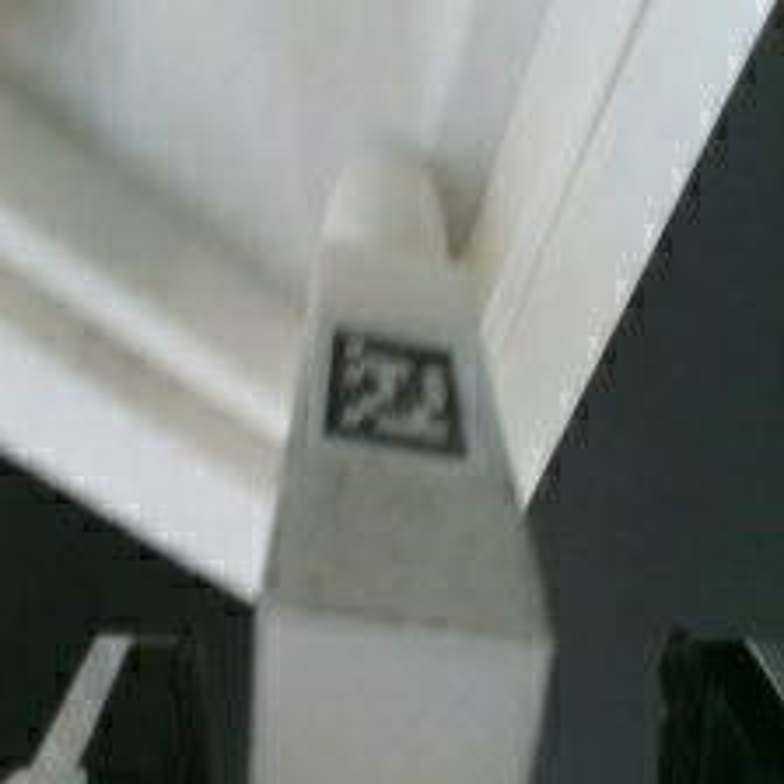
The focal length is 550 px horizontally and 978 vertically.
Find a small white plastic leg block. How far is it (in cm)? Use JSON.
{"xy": [407, 631], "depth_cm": 5.8}
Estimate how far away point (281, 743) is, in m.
0.062
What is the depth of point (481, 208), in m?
0.143
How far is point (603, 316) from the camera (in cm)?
12.5
